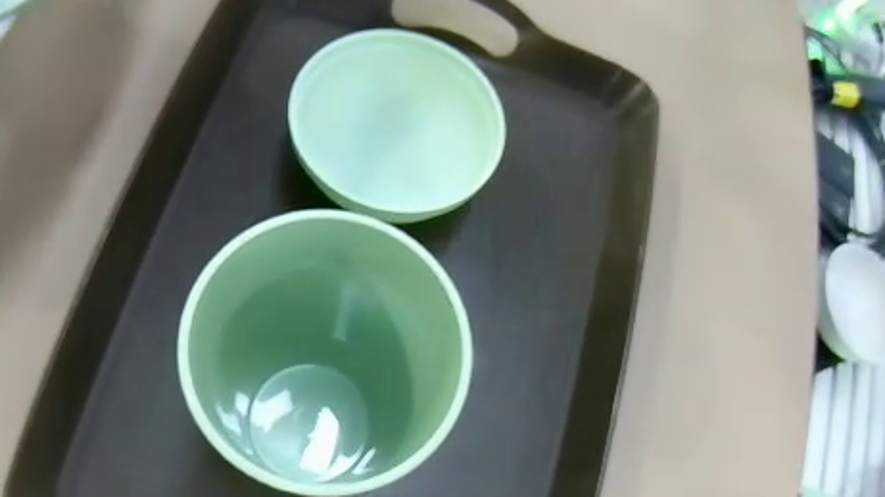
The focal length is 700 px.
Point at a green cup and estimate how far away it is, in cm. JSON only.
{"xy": [325, 354], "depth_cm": 34.3}
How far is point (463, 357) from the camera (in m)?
0.204
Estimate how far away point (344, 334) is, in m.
0.311
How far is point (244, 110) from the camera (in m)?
0.403
